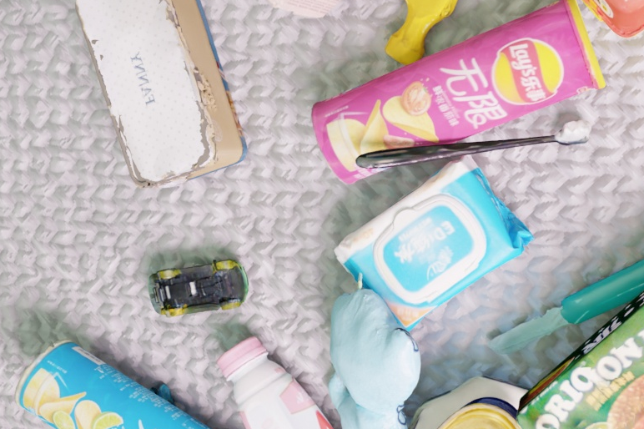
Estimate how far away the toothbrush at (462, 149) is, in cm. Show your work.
Edges: (357, 165), (590, 130)
Physical span parallel to the image plane ~ 17.3 cm
Apparent span = sqrt((590 - 357)**2 + (165 - 130)**2) = 236 px
Focal length ~ 770 px
Depth = focal length * physical span / apparent span = 770 * 17.3 / 236 = 56.4 cm
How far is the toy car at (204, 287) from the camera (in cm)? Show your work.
Edges: (149, 294), (247, 281)
Physical span parallel to the image plane ~ 8.6 cm
Apparent span = sqrt((247 - 149)**2 + (294 - 281)**2) = 99 px
Depth = focal length * physical span / apparent span = 770 * 8.6 / 99 = 66.9 cm
